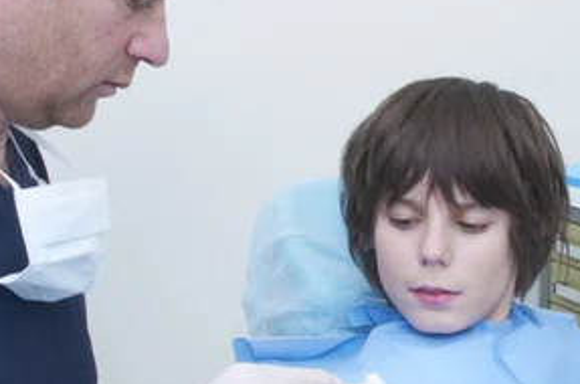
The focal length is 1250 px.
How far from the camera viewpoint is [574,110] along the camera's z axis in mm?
2233

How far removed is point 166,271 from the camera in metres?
1.88

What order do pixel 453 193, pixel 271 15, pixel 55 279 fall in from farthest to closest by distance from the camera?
1. pixel 271 15
2. pixel 453 193
3. pixel 55 279

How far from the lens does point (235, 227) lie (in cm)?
193

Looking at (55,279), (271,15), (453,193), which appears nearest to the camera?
(55,279)

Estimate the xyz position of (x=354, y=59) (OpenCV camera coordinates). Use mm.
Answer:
(100, -206, 1980)

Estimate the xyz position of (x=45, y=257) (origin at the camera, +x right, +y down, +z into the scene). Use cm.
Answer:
(-22, 6, 111)

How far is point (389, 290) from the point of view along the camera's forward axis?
137cm

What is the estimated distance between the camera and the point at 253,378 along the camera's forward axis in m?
1.09

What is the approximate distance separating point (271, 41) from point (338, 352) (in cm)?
68

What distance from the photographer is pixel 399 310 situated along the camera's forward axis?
1385mm

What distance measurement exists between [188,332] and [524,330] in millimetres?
691

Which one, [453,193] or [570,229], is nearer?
[453,193]

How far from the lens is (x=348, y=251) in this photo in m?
1.42

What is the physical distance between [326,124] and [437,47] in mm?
241

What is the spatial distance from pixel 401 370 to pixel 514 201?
22cm

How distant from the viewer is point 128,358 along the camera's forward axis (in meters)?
1.88

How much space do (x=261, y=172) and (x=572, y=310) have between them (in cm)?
56

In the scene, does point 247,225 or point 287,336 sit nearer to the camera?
point 287,336

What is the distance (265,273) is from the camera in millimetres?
1426

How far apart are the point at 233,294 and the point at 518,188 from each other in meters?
0.72

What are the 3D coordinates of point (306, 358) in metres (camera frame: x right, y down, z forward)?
(0.02, 0.18, 1.34)

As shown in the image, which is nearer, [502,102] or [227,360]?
[502,102]
